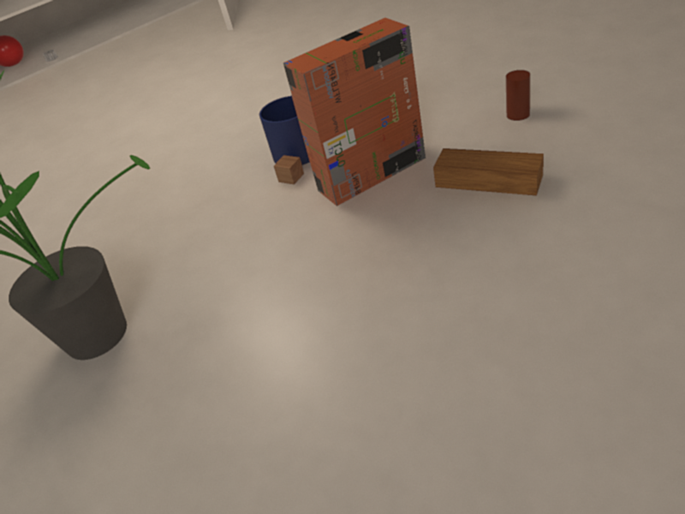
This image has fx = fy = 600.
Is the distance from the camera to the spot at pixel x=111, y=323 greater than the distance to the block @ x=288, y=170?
no
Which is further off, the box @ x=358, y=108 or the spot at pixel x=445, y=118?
the spot at pixel x=445, y=118
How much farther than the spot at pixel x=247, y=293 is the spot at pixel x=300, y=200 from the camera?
5.2 in
